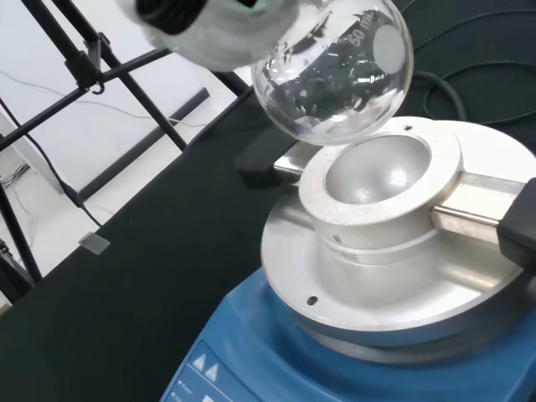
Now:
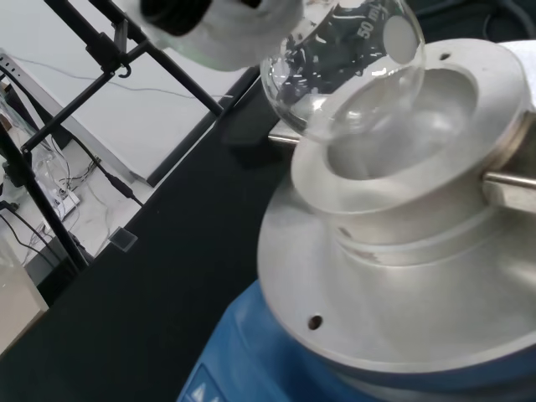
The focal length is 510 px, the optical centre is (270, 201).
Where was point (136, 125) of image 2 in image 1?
[74, 136]
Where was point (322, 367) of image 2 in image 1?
[305, 339]
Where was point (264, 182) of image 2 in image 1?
[235, 203]
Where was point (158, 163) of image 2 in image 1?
[92, 177]
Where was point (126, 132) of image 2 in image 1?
[62, 142]
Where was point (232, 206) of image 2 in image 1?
[206, 221]
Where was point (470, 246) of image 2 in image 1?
[420, 253]
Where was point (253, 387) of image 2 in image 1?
[250, 354]
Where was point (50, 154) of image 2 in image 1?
out of view
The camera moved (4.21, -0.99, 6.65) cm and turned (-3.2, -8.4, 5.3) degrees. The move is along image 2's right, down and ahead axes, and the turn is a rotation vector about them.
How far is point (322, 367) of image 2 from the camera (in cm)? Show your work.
Same point in image 1: (305, 339)
Lens distortion: small
Without the rotation = (305, 339) rotated by (3.2, 8.4, -5.3) degrees = (392, 304)
Shift in x = 392 - 322 = 70 px
Pixels from centre = 392 - 270 = 122 px
Depth = (focal length · move right - pixels from centre · move ahead) / shift = (510 · 4.21 - 122 · 6.65) / 70 = (2147.1 - 811.3) / 70 = 1335.8 / 70 = 19.1 cm
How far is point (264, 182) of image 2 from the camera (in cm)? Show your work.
Same point in image 1: (235, 203)
Lens distortion: small
Without the rotation = (235, 203) rotated by (3.2, 8.4, -5.3) degrees = (309, 174)
Shift in x = 309 - 264 = 45 px
Pixels from centre = 309 - 270 = 39 px
Depth = (focal length · move right - pixels from centre · move ahead) / shift = (510 · 4.21 - 39 · 6.65) / 45 = (2147.1 - 259.35) / 45 = 1887.75 / 45 = 42.0 cm
